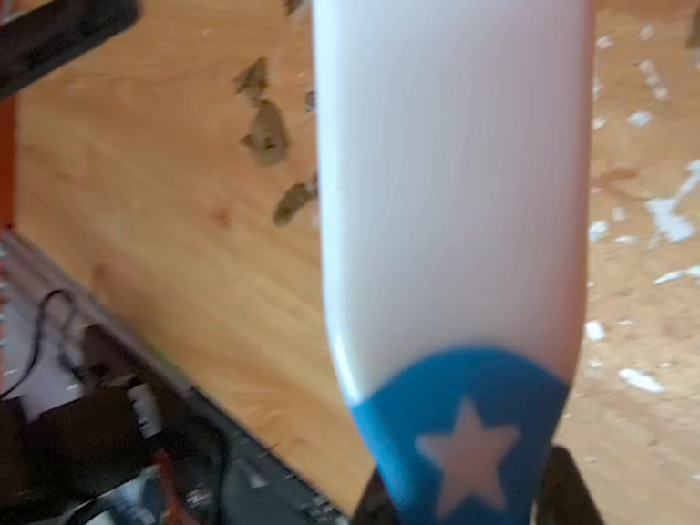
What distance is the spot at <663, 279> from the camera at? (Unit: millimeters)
206 mm

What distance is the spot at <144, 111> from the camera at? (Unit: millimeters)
467 mm

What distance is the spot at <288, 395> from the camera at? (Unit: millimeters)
390 mm

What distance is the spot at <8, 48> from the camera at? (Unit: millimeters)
174 mm

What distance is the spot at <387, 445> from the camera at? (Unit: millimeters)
75 mm

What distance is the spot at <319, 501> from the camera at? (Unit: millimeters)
386 mm

